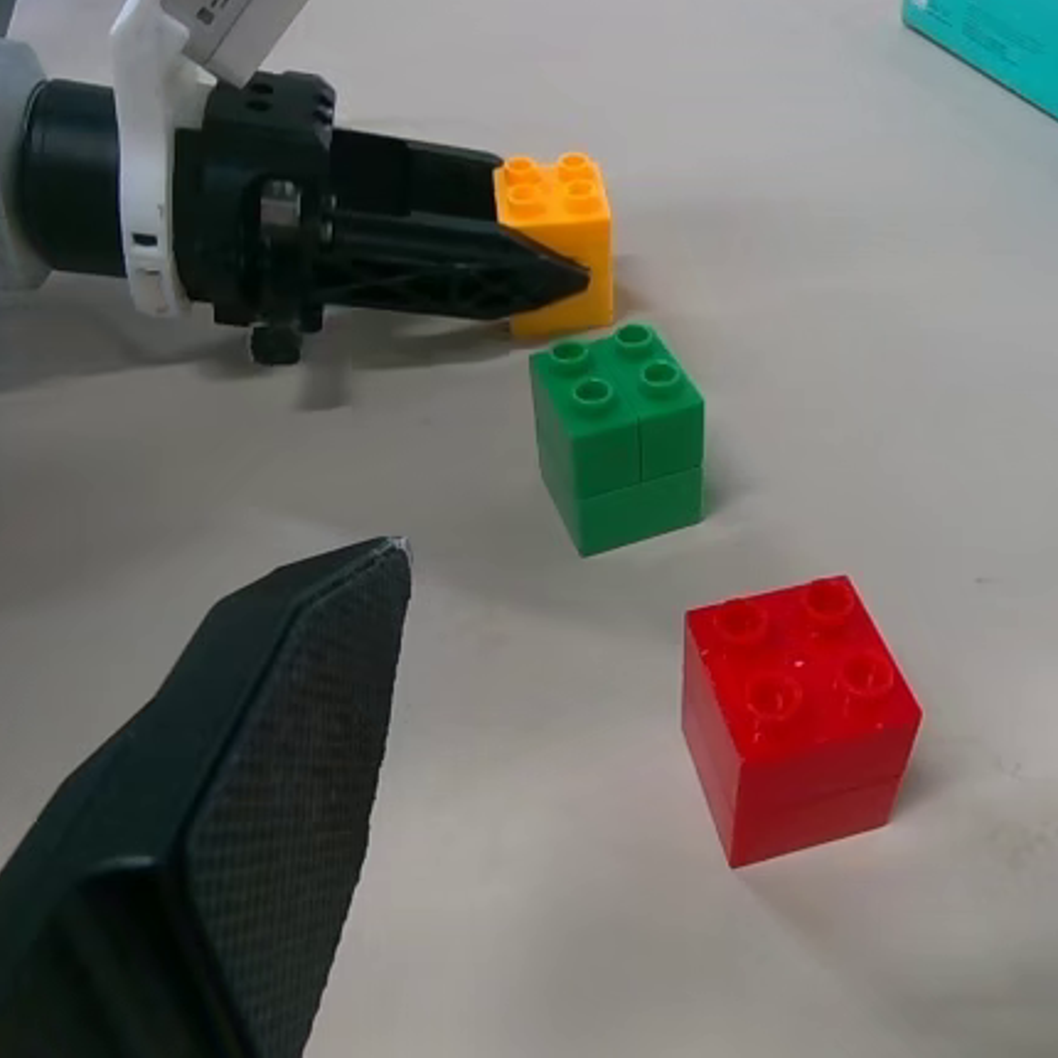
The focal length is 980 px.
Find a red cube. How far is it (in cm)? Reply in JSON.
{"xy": [800, 712], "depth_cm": 14.7}
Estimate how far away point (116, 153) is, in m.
0.23
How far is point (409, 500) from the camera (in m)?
0.23
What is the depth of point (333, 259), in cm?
24.0
